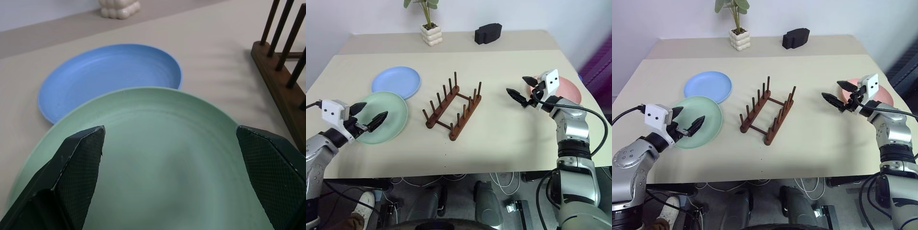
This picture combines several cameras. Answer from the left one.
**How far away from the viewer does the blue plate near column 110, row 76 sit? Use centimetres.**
28.3 centimetres

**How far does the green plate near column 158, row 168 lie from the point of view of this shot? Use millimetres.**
163 millimetres

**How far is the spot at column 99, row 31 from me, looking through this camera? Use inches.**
17.4 inches

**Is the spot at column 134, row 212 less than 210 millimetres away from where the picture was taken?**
Yes

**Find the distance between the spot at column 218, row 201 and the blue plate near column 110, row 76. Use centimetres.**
21.8 centimetres

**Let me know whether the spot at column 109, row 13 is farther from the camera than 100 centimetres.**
No

